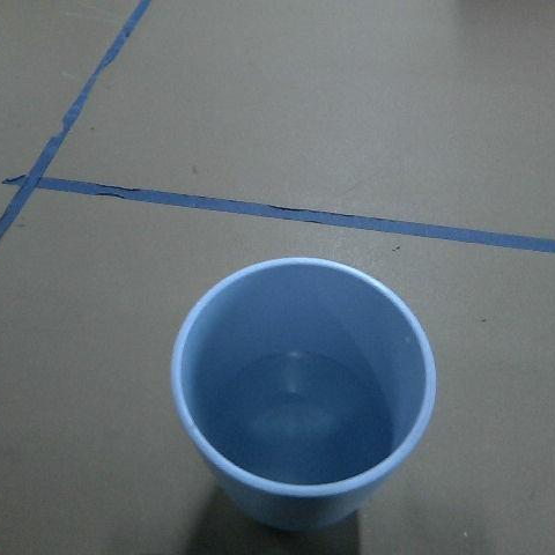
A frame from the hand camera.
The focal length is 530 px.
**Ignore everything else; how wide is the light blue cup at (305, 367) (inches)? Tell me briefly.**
Width-wise, the light blue cup at (305, 367) comes in at 3.0 in.

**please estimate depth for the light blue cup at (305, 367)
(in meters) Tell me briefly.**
Along the camera's viewing axis, the light blue cup at (305, 367) is 0.224 m out.

